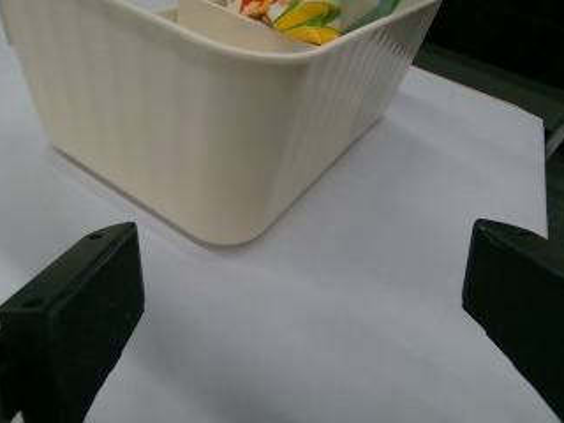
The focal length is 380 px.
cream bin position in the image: x=207, y=133
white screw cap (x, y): No white screw cap visible.
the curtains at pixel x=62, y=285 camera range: Not in view.
